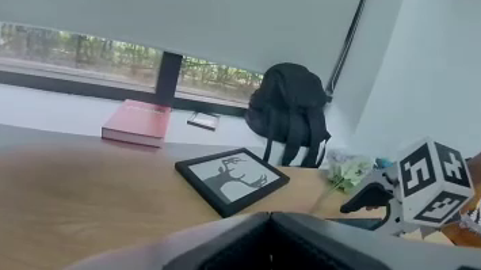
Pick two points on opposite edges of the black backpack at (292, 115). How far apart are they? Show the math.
Real size ≈ 36.9 cm
Endpoints: (250, 100), (326, 127)
Size in the image = √((326 − 250)² + (127 − 100)²) = 81 px
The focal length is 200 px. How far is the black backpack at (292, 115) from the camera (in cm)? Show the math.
Distance = focal length × real size / size in the image = 200 × 36.9 / 81 = 91.1 cm
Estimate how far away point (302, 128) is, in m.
0.860
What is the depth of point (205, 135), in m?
0.698
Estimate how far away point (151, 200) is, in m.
0.274
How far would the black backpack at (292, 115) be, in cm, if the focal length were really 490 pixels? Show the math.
Distance = focal length × real size / size in the image = 490 × 36.9 / 81 = 223.2 cm
